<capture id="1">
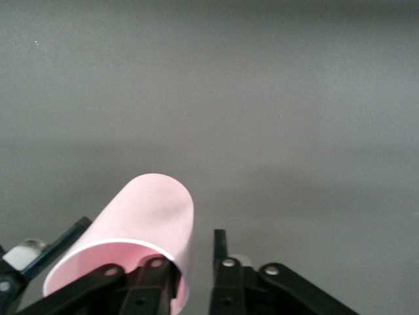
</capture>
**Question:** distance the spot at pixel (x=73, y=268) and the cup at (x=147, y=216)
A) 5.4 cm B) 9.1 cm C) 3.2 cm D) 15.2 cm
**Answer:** A

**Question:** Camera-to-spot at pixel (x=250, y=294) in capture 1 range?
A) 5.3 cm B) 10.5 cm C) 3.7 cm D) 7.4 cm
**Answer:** B

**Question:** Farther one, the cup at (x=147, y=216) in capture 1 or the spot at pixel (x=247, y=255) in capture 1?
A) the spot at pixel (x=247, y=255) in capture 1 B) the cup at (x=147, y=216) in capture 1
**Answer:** A

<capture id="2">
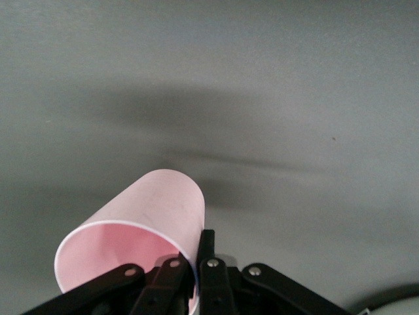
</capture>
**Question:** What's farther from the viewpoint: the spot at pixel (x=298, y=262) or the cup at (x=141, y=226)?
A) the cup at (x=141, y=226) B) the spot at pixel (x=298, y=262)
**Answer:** B

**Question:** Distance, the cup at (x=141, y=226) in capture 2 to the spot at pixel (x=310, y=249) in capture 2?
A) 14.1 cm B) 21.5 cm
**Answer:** B

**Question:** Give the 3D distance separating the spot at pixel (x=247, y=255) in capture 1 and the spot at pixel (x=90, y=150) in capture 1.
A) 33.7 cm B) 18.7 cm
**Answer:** A

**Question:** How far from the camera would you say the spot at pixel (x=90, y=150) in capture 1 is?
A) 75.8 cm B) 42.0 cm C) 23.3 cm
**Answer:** B

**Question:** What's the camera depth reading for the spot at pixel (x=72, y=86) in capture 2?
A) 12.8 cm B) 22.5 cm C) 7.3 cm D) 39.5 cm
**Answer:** B

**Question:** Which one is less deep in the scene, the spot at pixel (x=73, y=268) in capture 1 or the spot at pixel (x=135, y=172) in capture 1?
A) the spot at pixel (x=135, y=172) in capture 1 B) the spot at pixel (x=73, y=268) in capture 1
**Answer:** B

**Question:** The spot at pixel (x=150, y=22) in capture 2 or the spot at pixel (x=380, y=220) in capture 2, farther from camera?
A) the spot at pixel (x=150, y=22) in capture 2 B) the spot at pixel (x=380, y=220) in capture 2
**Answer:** B

